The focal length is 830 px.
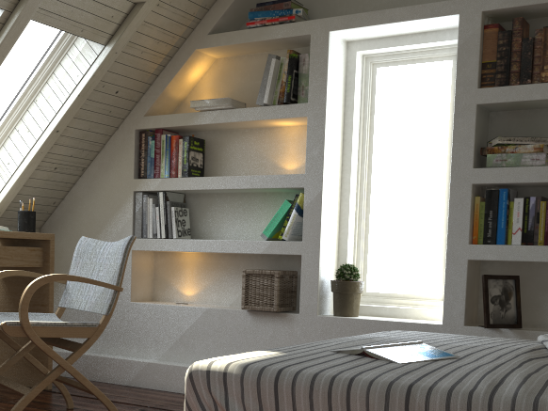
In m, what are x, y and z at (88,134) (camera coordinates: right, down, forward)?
(-0.99, -0.38, 4.47)

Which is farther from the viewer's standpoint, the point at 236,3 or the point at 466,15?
the point at 236,3

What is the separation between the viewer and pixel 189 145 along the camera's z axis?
4405 mm

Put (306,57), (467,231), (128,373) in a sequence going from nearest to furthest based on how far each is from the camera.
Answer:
(467,231) → (306,57) → (128,373)

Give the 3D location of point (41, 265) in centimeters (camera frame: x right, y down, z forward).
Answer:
(-118, 30, 415)

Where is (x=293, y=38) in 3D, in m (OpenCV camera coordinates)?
(0.09, -0.79, 4.14)

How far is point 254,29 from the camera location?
422 centimetres

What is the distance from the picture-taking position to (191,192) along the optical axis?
4486 millimetres

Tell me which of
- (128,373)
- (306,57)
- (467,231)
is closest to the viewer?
(467,231)

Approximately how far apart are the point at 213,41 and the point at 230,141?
513mm

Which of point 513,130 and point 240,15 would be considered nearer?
point 513,130

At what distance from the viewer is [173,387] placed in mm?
4213

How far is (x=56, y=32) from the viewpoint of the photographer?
4.14m

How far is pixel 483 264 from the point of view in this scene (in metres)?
3.79

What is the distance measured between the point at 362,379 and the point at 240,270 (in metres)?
2.57

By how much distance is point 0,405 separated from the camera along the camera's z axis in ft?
11.9

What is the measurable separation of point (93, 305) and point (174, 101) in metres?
1.60

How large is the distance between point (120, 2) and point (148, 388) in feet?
6.34

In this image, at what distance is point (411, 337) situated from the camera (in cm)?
285

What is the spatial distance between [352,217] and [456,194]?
633 mm

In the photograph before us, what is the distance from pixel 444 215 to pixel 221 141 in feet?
4.12

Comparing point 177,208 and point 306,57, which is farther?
point 177,208

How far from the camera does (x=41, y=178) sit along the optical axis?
4.48 meters
